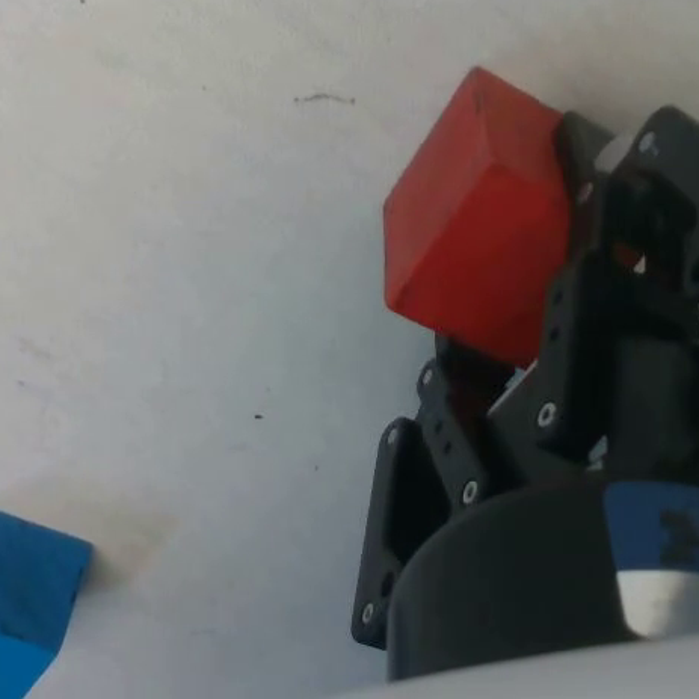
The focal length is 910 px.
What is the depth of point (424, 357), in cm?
30.8
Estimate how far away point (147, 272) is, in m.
0.282
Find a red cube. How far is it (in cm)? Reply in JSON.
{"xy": [471, 224], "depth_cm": 21.3}
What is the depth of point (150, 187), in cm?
26.3
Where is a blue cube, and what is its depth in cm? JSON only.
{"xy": [3, 597], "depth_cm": 33.1}
